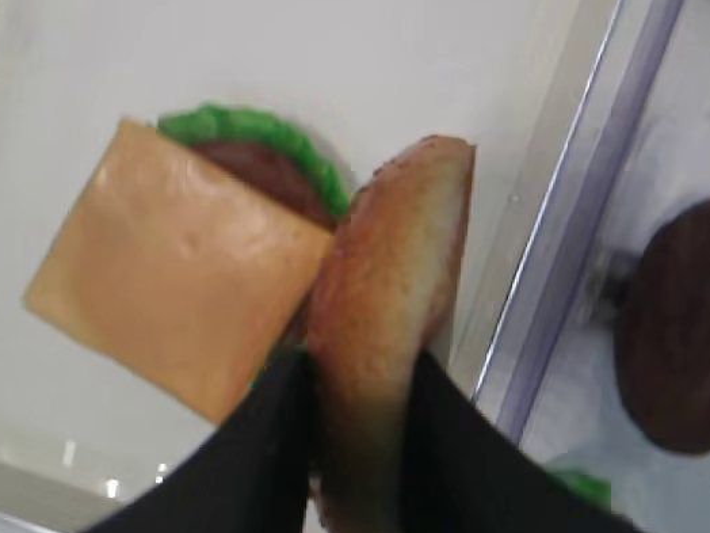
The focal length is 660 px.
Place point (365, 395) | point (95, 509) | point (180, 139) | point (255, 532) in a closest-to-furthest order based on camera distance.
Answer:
1. point (255, 532)
2. point (365, 395)
3. point (180, 139)
4. point (95, 509)

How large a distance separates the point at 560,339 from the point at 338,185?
0.378 ft

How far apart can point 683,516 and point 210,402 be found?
0.688 ft

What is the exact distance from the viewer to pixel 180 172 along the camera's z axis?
236 millimetres

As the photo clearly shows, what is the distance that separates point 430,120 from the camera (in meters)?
0.276

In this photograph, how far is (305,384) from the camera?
0.107 meters

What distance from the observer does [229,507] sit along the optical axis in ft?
0.229

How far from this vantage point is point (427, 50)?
0.272m

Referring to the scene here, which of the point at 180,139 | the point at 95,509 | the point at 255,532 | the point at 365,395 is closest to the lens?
the point at 255,532

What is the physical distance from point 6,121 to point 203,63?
3.59 inches

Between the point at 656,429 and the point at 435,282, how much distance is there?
16.4 cm

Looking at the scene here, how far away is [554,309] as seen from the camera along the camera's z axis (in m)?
0.281

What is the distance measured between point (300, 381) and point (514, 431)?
20.8cm

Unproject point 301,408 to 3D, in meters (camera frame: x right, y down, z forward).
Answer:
(-0.008, 0.022, 0.100)

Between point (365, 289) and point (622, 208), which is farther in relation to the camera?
point (622, 208)

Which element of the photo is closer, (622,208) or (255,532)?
(255,532)

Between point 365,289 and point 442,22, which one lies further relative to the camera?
point 442,22

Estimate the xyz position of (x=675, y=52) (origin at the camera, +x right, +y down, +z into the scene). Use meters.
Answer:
(0.129, -0.086, 0.268)

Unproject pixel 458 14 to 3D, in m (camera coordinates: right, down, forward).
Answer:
(0.042, -0.103, 0.270)

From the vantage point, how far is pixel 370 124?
0.909ft

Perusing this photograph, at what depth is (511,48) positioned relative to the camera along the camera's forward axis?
271 mm

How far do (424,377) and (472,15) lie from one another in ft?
0.679

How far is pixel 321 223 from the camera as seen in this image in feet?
0.805
